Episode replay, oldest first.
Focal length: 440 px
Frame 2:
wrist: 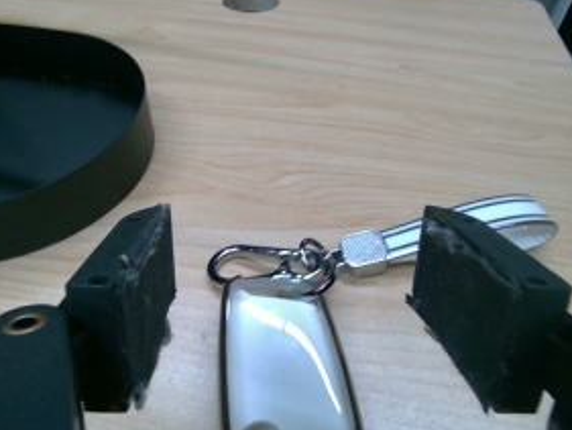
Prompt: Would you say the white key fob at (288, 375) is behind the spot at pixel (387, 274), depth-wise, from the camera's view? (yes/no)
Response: no

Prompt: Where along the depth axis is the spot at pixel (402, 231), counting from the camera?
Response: around 7.2 inches

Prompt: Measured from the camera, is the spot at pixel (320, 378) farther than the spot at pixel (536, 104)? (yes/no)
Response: no

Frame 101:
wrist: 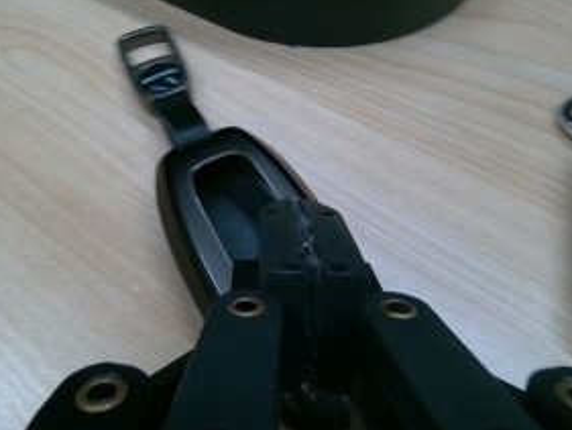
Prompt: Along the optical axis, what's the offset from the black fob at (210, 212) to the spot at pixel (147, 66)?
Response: around 1.8 inches

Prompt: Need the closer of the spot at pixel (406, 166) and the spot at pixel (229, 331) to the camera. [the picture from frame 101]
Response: the spot at pixel (229, 331)

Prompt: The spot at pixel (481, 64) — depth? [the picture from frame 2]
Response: around 12.6 inches

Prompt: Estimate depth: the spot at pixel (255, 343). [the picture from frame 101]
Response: around 2.5 inches

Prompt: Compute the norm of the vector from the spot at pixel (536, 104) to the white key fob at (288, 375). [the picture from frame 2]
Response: around 9.6 inches

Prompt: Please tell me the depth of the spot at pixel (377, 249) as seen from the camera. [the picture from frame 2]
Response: around 7.0 inches

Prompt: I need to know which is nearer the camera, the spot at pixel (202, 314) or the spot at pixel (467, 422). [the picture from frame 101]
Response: the spot at pixel (467, 422)

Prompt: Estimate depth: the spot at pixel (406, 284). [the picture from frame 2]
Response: around 7.0 inches

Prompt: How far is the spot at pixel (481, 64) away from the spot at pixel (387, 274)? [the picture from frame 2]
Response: around 8.3 inches

